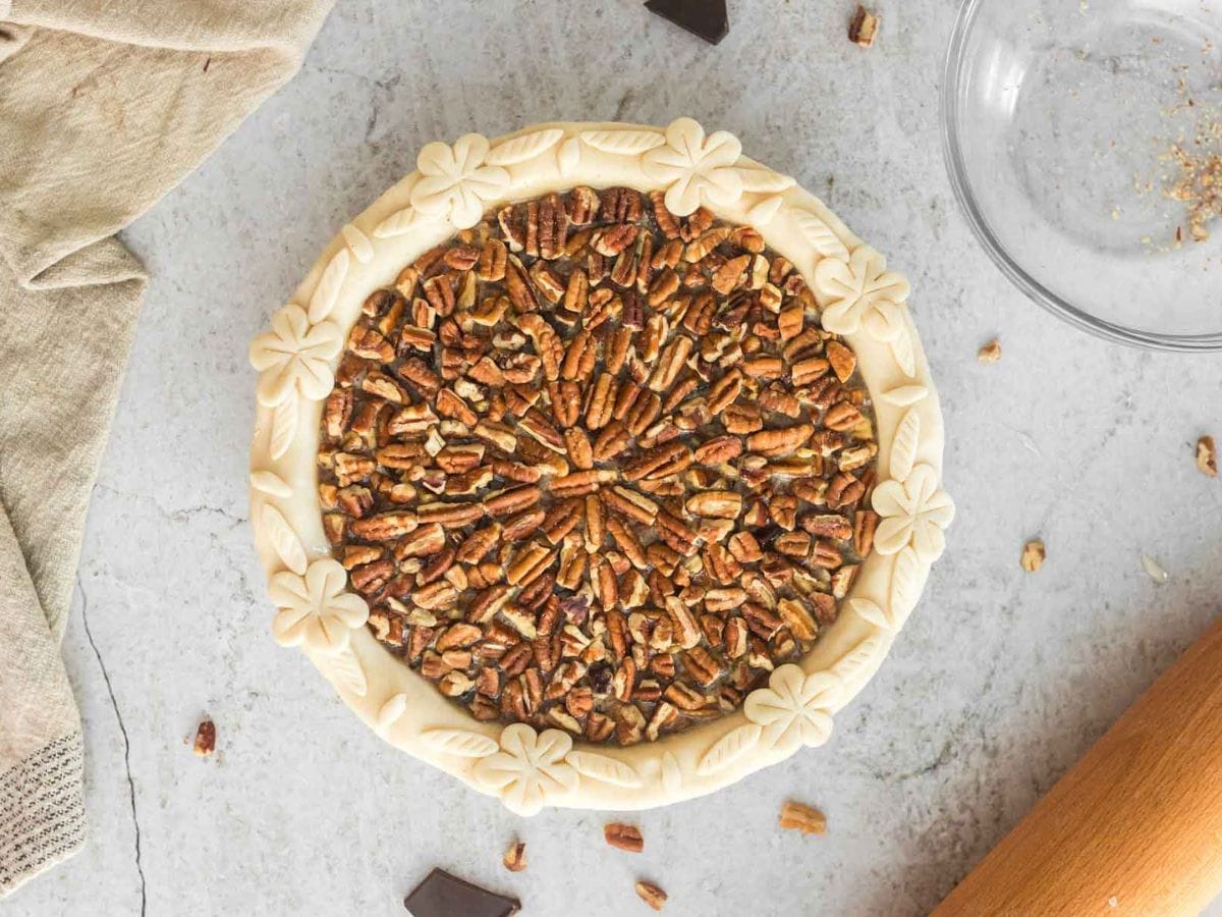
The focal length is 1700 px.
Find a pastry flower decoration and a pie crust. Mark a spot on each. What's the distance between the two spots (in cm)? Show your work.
Pastry flower decoration: at (528, 768), depth ≈ 63.4 cm
Pie crust: at (432, 225), depth ≈ 63.1 cm
Offset in the image plane ≈ 20.5 cm
Depth offset = 63.4 - 63.1 = 0.3 cm
Straight-line distance = √(offset in the image plane² + depth offset²) = √(20.5² + 0.3²) = 20.5 cm
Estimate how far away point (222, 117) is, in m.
0.667
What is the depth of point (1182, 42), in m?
0.685
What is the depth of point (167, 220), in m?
0.690
